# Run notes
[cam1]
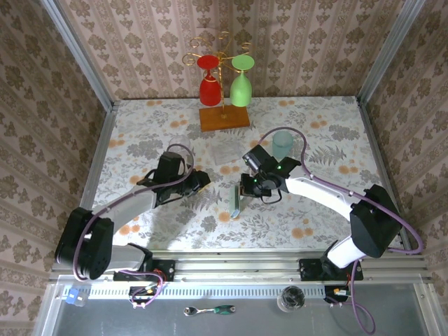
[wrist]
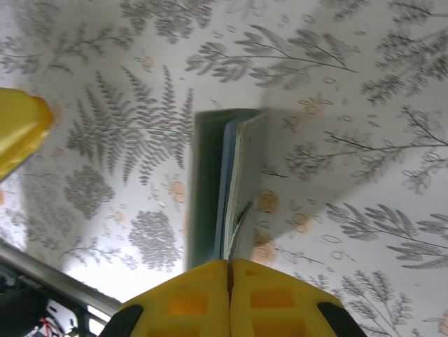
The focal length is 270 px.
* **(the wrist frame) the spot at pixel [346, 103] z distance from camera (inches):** 6.1
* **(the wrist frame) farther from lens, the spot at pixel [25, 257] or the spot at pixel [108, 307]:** spot at pixel [25, 257]
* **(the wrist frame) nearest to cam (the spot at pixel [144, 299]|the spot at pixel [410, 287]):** spot at pixel [144, 299]
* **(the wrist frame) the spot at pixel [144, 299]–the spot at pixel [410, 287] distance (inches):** 6.5
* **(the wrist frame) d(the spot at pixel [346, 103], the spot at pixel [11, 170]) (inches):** 7.5
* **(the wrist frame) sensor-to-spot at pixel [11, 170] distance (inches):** 5.9
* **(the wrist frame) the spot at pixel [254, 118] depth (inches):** 5.8
